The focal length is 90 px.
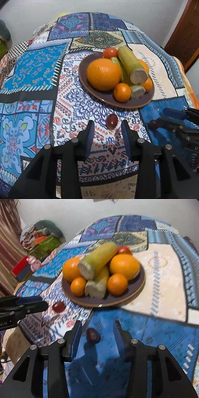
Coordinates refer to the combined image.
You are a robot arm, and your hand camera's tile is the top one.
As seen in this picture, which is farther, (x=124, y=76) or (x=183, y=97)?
(x=183, y=97)

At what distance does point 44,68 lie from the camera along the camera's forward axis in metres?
0.210

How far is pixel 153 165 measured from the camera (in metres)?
0.044

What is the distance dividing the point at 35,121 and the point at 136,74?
0.645ft

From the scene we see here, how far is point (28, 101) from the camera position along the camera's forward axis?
0.517ft

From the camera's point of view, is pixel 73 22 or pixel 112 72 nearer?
pixel 112 72

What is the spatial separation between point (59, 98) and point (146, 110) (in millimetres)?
184

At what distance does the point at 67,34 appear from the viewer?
0.344 meters

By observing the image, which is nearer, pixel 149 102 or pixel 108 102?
pixel 108 102

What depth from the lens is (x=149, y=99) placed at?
7.23 inches

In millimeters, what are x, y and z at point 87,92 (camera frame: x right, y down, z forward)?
(-24, -15, 188)

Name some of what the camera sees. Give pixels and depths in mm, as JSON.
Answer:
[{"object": "red tomato", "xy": [110, 53], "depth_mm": 216}, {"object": "brown plate", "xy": [142, 103], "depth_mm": 177}, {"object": "patchwork cloth", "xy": [31, 72], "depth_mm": 203}]

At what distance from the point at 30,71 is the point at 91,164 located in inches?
10.37

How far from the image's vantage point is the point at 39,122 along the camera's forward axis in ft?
0.455

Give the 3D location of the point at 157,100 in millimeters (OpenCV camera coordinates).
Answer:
(146, 2, 206)

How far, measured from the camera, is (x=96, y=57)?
238 mm

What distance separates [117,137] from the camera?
141 mm

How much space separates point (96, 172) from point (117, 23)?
64.9cm
